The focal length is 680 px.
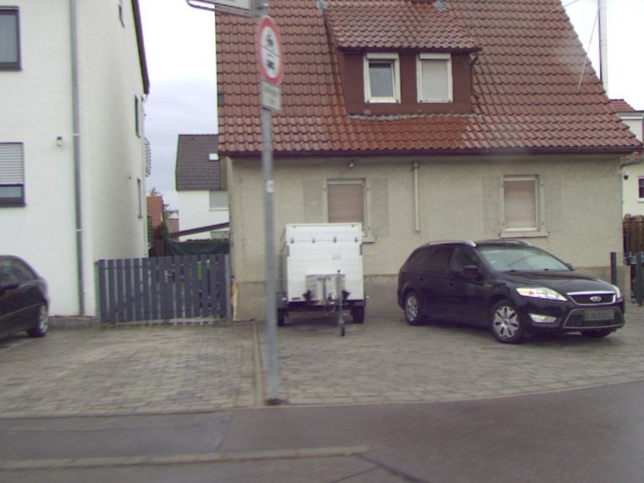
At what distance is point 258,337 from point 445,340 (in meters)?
3.00

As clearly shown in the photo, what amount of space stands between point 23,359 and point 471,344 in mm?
6040

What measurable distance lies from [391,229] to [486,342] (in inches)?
222

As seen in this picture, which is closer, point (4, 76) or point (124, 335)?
point (124, 335)

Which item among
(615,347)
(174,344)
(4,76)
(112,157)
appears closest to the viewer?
(615,347)

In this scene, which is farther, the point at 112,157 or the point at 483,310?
the point at 112,157

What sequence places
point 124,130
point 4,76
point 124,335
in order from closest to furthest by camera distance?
point 124,335 < point 4,76 < point 124,130

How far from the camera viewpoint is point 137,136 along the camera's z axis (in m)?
23.1

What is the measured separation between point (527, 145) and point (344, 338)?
23.1ft

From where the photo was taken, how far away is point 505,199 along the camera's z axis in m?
15.4

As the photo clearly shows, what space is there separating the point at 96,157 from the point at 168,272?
9.89ft

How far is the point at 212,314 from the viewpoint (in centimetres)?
1527

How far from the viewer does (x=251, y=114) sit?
15099mm

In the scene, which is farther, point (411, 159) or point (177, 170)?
point (177, 170)

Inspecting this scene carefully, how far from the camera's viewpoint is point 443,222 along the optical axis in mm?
15231

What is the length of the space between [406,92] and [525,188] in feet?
11.4

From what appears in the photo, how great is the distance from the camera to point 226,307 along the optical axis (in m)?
14.7

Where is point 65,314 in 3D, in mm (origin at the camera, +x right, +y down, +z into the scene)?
(-5348, 1461, 14185)

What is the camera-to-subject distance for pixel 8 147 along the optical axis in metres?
14.0

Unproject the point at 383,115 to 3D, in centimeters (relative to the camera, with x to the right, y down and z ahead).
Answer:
(141, -276, 1546)

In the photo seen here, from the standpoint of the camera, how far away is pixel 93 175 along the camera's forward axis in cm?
1460

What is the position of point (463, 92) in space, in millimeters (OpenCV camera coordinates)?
(3332, -3383, 15992)

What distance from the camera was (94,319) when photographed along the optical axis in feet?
46.1
